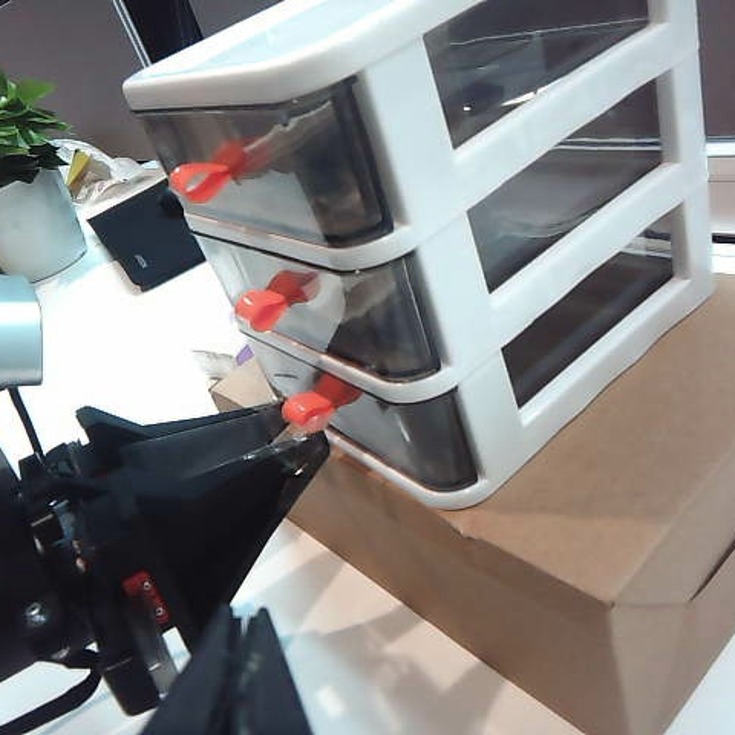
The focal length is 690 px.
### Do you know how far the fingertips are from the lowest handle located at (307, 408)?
around 17.8 cm

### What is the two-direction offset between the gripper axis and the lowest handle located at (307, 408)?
0.4 cm to the right, 7.5 cm down

